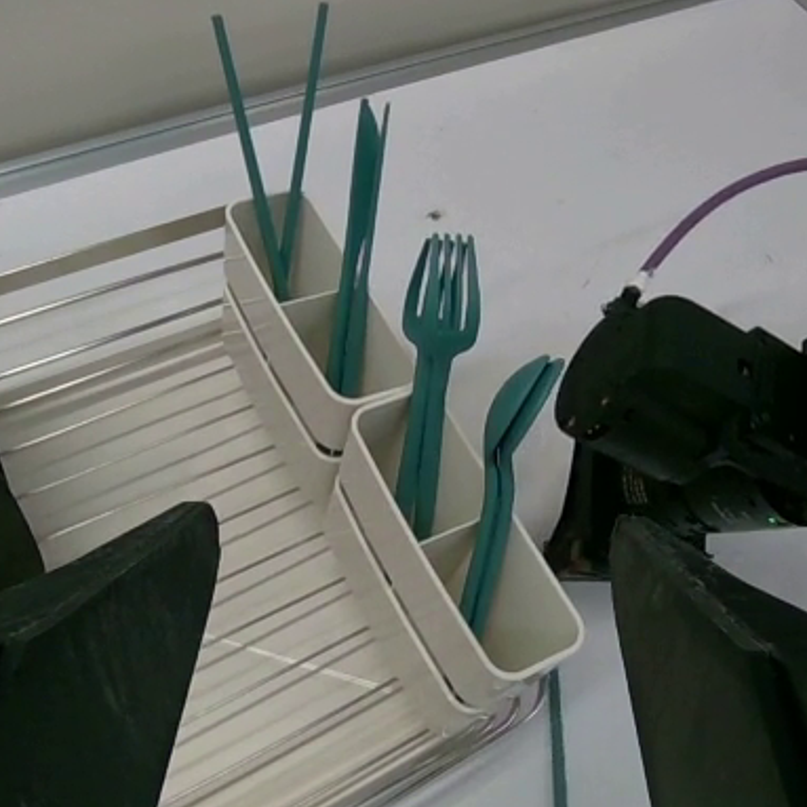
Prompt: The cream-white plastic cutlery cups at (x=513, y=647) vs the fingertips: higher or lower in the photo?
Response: lower

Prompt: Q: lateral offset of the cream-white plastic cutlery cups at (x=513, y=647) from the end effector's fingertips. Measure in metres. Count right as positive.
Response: 0.035

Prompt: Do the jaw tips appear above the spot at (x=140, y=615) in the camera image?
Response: yes

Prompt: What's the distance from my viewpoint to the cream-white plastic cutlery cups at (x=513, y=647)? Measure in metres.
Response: 0.348

